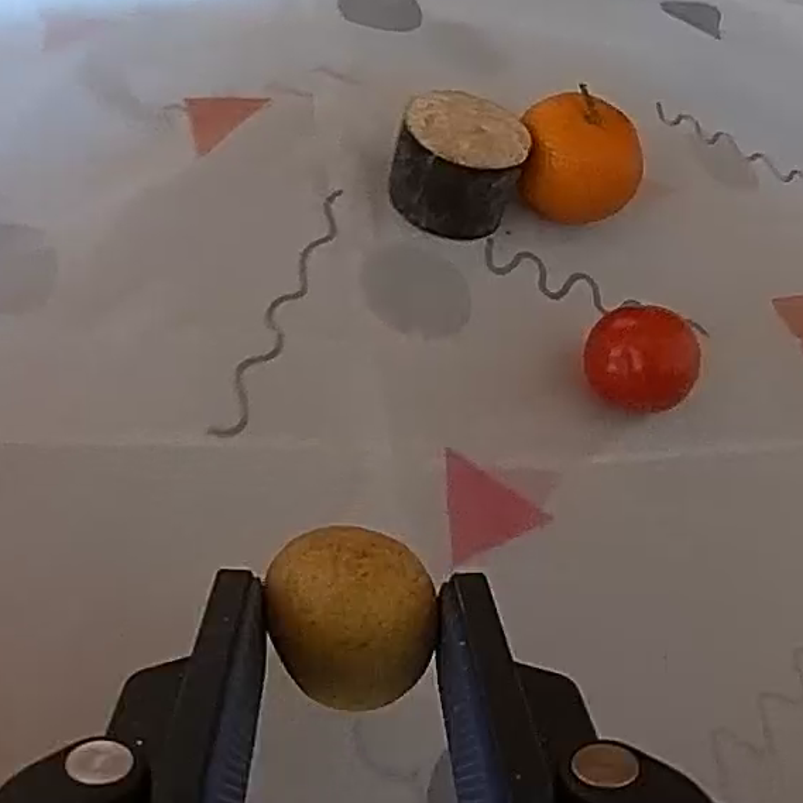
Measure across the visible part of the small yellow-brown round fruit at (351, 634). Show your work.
Physical span ~ 2.5 cm
Opposite edges: (351, 525), (351, 713)
Span in pixels = 713 - 525 = 188 px
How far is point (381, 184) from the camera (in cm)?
24.1
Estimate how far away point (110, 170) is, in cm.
22.0
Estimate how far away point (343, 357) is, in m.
0.202
